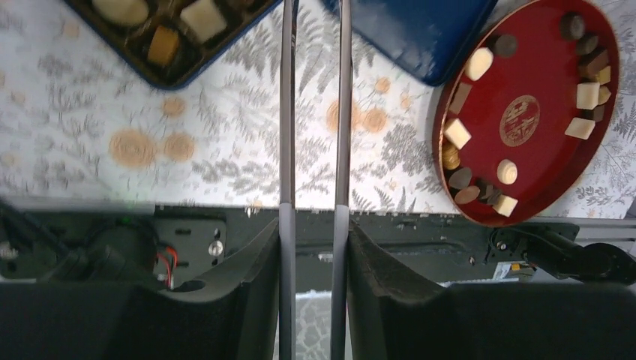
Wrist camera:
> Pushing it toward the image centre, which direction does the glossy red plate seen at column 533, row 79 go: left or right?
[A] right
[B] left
B
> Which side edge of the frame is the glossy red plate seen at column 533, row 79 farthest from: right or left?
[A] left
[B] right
A
